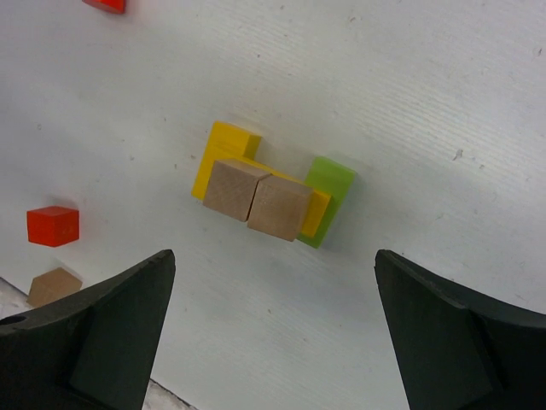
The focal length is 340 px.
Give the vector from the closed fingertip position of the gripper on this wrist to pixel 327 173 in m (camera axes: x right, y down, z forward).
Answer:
(0.028, -0.038, 0.039)

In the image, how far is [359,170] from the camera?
207 millimetres

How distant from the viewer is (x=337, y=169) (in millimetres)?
187

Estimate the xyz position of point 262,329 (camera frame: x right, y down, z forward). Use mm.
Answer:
(-13, 86, 243)

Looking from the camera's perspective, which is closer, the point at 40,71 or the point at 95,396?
the point at 95,396

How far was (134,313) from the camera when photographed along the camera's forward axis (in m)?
0.11

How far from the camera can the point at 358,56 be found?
196 millimetres

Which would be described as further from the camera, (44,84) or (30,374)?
(44,84)

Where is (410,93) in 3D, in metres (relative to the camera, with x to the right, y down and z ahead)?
(0.076, -0.067, 0.193)

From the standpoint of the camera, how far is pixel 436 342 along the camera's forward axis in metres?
0.09

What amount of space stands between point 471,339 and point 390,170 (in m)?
0.14

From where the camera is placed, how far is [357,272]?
0.22 metres

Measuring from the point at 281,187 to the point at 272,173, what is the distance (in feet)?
0.08

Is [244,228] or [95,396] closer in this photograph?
[95,396]

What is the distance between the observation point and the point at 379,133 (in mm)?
201

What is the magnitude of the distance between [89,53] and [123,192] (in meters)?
0.10

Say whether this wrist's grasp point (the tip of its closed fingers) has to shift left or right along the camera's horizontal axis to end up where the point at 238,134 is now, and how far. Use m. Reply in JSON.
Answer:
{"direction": "left", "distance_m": 0.023}

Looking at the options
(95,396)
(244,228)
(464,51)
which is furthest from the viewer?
(244,228)

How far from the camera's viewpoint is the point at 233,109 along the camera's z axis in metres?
0.22

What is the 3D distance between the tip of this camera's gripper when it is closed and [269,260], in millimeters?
84

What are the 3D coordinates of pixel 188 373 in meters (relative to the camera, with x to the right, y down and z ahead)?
(-0.072, 0.129, 0.262)

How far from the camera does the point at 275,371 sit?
24.6 centimetres

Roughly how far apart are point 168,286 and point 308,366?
0.473ft

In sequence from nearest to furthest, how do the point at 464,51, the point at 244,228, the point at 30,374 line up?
the point at 30,374 < the point at 464,51 < the point at 244,228

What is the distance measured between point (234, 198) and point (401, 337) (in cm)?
9.6

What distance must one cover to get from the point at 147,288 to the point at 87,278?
0.19 m

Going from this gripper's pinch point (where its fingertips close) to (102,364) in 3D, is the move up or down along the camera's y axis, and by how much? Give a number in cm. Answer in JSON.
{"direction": "down", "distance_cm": 2.2}
